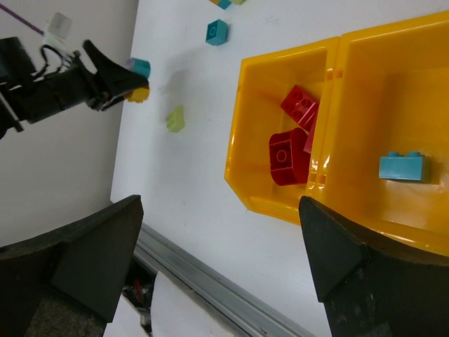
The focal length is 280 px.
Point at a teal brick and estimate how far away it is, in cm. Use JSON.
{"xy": [405, 168], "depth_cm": 22.1}
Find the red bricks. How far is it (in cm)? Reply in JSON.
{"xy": [291, 151], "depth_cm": 29.4}
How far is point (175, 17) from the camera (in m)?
0.61
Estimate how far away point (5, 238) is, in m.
0.71
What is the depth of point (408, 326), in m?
0.06
